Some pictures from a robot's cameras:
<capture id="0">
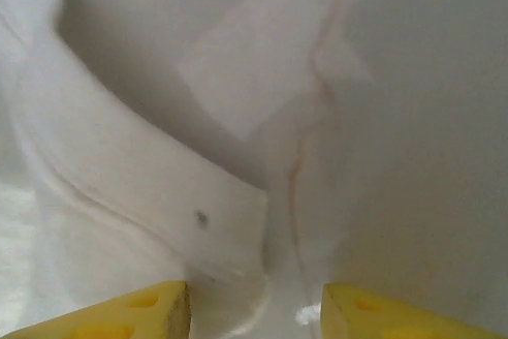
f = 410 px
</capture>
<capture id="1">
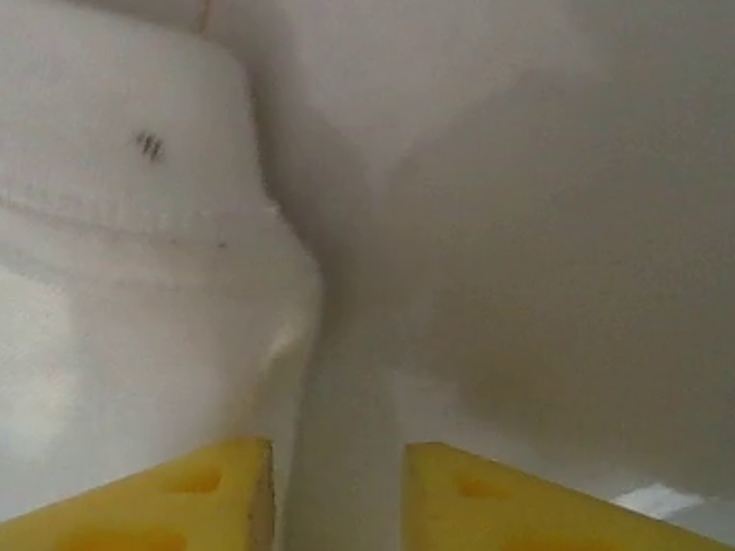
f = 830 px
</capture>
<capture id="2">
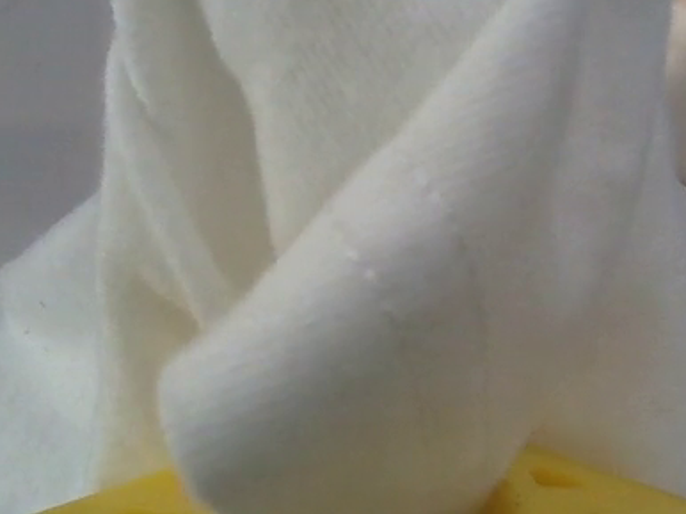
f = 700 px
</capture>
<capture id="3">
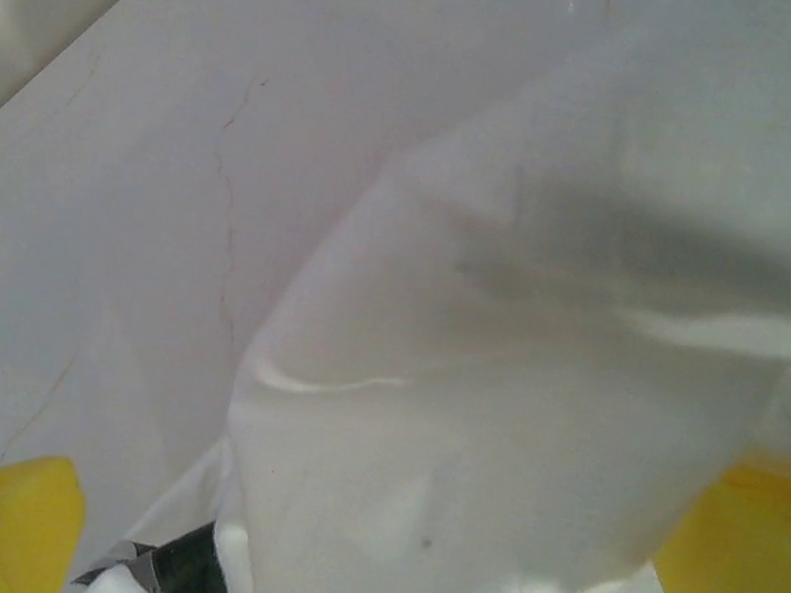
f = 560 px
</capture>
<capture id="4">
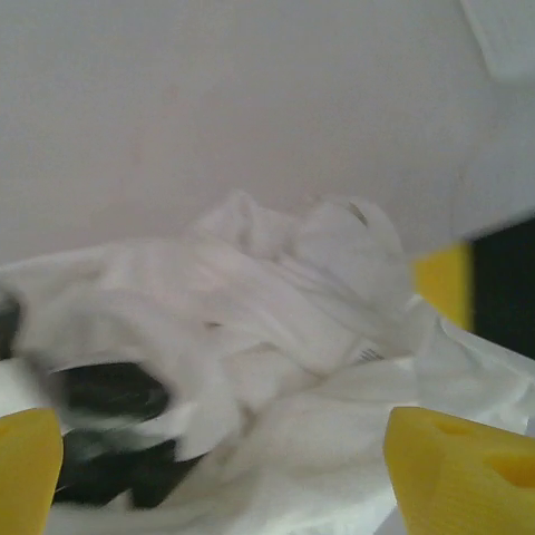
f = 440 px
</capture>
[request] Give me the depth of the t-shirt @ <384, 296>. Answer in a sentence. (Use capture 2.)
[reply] The photo places the t-shirt @ <384, 296> at a depth of 5.2 cm.
